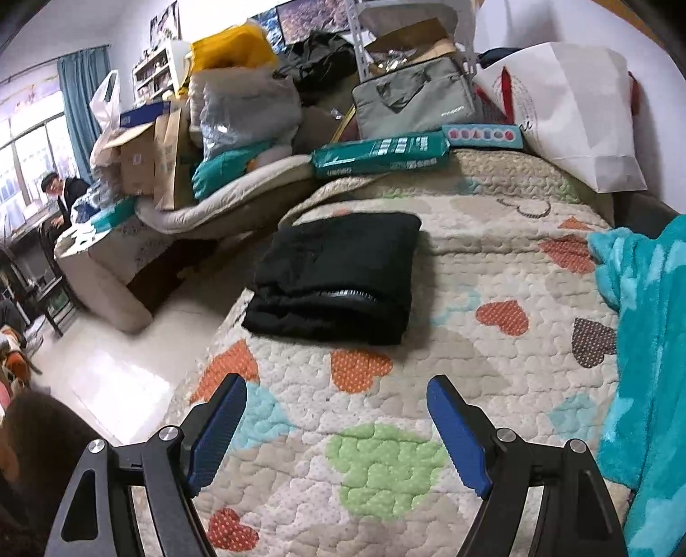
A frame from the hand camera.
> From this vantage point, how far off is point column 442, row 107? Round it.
approximately 66 cm
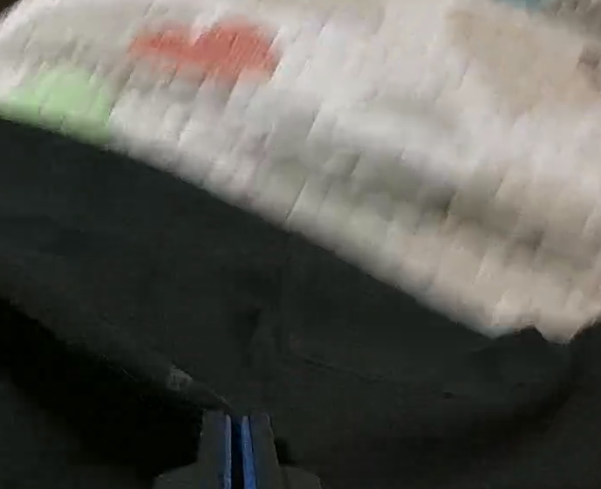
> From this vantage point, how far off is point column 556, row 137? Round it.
approximately 28 cm
